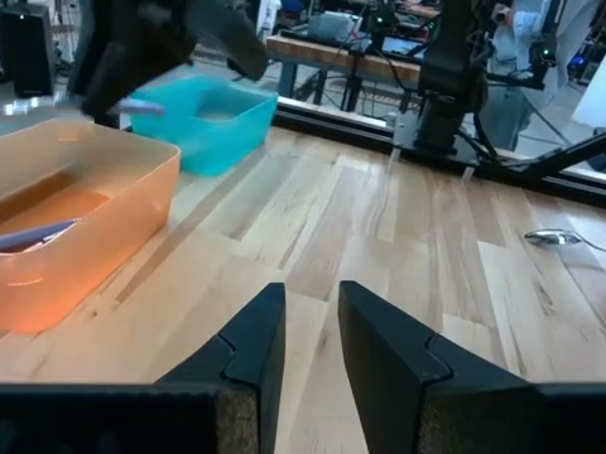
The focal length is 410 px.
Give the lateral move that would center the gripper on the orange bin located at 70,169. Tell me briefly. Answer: Close to 209 millimeters left.
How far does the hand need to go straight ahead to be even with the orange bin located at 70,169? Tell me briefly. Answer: Roughly 285 millimeters ahead of the tips.
